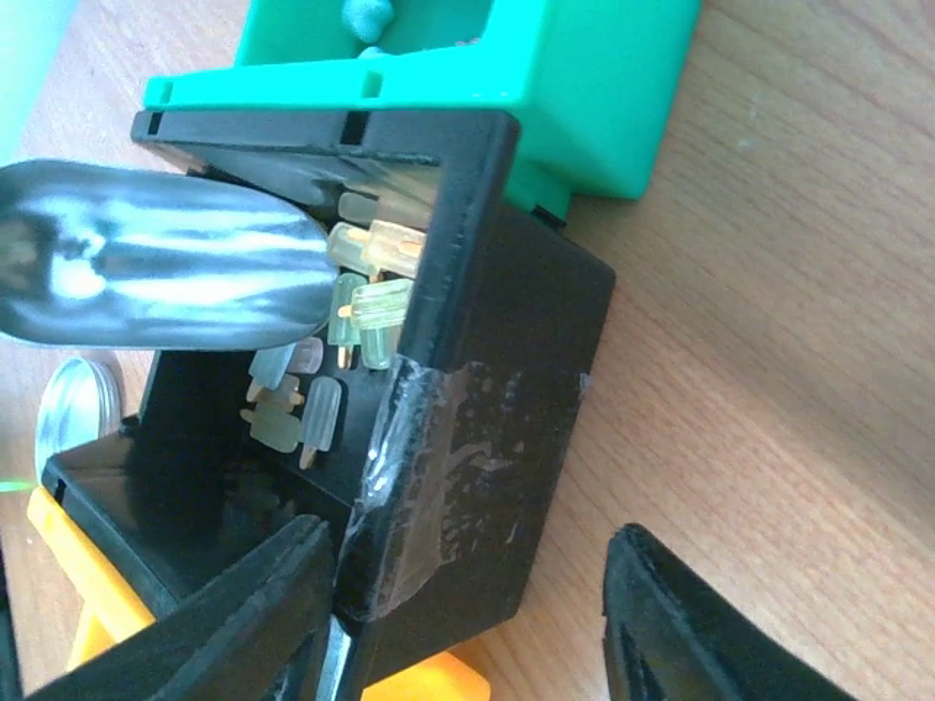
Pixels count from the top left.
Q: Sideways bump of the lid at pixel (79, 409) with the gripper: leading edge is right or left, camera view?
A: Left
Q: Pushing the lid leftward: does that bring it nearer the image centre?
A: No
